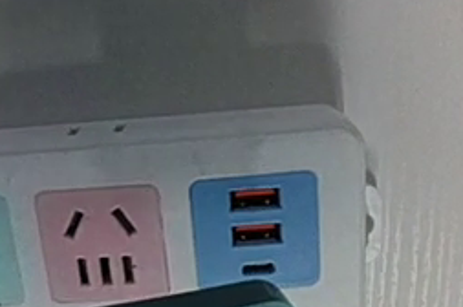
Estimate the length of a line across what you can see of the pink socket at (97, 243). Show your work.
True span ≈ 3.4 cm
Opposite edges: (42, 249), (163, 238)
Span in the image = √((163 - 42)² + (249 - 238)²) = 121 px
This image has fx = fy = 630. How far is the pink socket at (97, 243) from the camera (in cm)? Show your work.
Depth = focal length · true span / span in the image = 630 · 3.4 / 121 = 17.7 cm
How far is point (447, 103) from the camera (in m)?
0.194
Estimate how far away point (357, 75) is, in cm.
19.2
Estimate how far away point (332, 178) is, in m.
0.167
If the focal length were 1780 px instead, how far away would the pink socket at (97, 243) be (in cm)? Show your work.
Depth = focal length · true span / span in the image = 1780 · 3.4 / 121 = 50.0 cm
